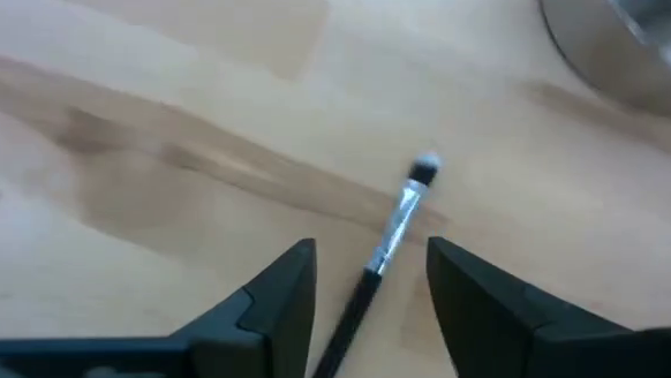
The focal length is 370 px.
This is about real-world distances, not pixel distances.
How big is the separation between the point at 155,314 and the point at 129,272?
0.066ft

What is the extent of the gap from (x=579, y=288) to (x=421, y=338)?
7.2cm

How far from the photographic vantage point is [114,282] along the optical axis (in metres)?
0.154

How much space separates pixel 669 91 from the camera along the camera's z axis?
15.0 centimetres

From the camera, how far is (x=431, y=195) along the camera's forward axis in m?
0.164

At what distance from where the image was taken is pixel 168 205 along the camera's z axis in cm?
16.0

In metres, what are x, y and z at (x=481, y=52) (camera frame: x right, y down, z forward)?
(0.069, -0.064, 0.176)

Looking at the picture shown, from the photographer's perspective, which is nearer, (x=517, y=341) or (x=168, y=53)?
(x=517, y=341)

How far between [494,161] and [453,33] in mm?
64

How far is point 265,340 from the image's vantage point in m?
0.057

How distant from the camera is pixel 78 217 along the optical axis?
0.159m

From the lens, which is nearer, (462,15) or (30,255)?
(30,255)

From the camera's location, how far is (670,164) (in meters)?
0.169

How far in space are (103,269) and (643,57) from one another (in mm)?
237

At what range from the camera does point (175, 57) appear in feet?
0.562

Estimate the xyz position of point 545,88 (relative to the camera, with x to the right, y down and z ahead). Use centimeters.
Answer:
(9.9, -4.7, 17.4)
